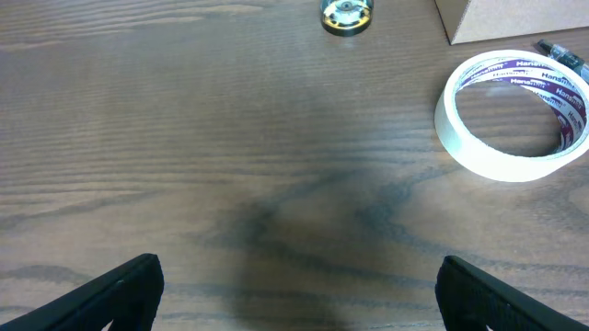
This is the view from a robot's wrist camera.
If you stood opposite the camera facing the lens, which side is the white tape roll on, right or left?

Left

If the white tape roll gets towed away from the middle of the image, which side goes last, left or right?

Left

